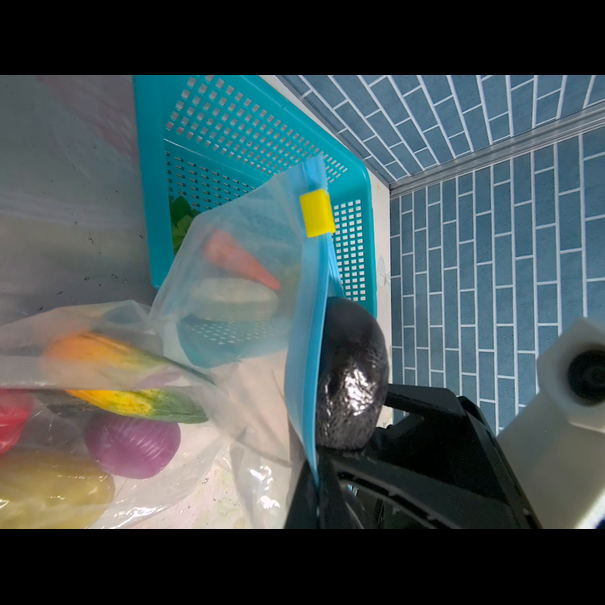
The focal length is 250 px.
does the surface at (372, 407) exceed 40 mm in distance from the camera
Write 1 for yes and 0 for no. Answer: 1
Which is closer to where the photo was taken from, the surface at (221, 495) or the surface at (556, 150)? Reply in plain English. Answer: The surface at (221, 495), it seems.
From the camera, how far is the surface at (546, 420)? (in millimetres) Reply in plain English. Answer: The depth is 96 mm.
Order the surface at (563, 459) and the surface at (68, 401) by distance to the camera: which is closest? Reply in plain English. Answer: It's the surface at (563, 459).
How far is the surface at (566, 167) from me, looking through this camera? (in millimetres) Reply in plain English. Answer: Roughly 568 mm from the viewpoint.
